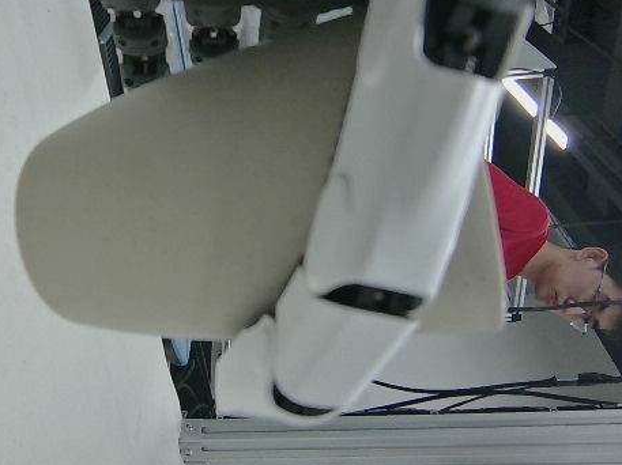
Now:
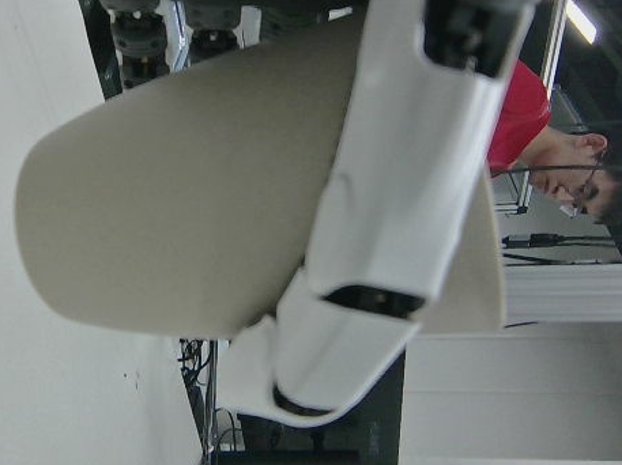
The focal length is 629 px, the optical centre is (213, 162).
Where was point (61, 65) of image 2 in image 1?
hidden
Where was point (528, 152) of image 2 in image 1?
[531, 267]
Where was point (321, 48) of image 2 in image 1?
on the gripper
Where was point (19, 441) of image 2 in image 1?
out of view
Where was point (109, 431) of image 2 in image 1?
out of view
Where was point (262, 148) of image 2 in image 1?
moved
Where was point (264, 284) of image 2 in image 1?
moved
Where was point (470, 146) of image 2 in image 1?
on the gripper
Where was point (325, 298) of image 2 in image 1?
on the gripper
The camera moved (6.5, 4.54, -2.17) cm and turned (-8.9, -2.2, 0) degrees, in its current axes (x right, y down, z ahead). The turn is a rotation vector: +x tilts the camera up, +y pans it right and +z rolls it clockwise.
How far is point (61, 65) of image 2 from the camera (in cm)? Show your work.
Same point in image 1: hidden, so can't triangulate
Estimated depth: about 54.3 cm
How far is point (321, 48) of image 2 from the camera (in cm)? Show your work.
Same point in image 1: it moves with the camera, so can't triangulate
Estimated depth: about 11.3 cm
